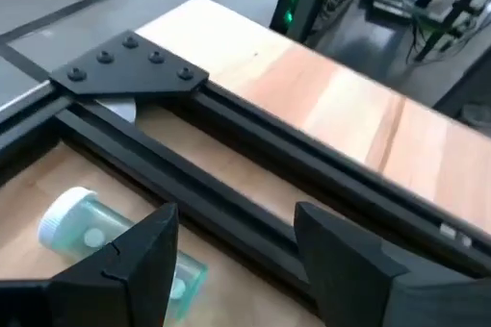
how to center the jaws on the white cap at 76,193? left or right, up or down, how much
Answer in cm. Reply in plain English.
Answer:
Relative to where the gripper currently aims, the white cap at 76,193 lies 6.3 cm left and 0.1 cm up.
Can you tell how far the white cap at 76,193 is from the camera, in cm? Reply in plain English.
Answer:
The distance from the camera to the white cap at 76,193 is 12.1 cm.
